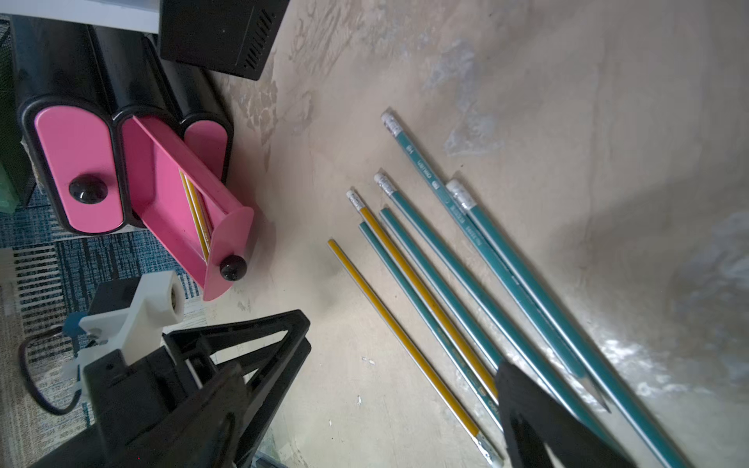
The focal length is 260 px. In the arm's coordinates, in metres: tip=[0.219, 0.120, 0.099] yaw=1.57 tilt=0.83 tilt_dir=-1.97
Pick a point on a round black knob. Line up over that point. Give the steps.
Round black knob: at (87, 187)
Going straight down, the gripper lands at: (477, 304)
Error right in the picture ≈ -0.372 m
Error up in the picture ≈ 0.059 m
Picture right, in the arm's axes = (cos(yaw), sin(yaw)) = (cos(1.57), sin(1.57)) = (0.001, 1.000)
Picture up, in the arm's axes = (-sin(yaw), cos(yaw)) = (-1.000, 0.001)
Move = error right × picture right + error up × picture up = -0.372 × (0.001, 1.000) + 0.059 × (-1.000, 0.001) = (-0.059, -0.372) m
Target = tip + move = (0.219, 0.120) + (-0.059, -0.372) = (0.160, -0.252) m
Distance to move = √((-0.059)² + (-0.372)²) = 0.377 m
Lined up to begin with (within 0.02 m)? 0.377 ≥ 0.02, so no
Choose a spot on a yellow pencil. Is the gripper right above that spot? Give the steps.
Yellow pencil: at (480, 439)
Going straight down, the gripper lands at: (477, 304)
Error right in the picture ≈ 0.008 m
Error up in the picture ≈ -0.080 m
Picture right, in the arm's axes = (cos(yaw), sin(yaw)) = (cos(1.57), sin(1.57)) = (0.001, 1.000)
Picture up, in the arm's axes = (-sin(yaw), cos(yaw)) = (-1.000, 0.001)
Move = error right × picture right + error up × picture up = 0.008 × (0.001, 1.000) + (-0.080) × (-1.000, 0.001) = (0.080, 0.008) m
Target = tip + move = (0.219, 0.120) + (0.080, 0.008) = (0.299, 0.128) m
Distance to move = √(0.080² + 0.008²) = 0.080 m
Lined up (within 0.02 m)? 0.080 ≥ 0.02, so no
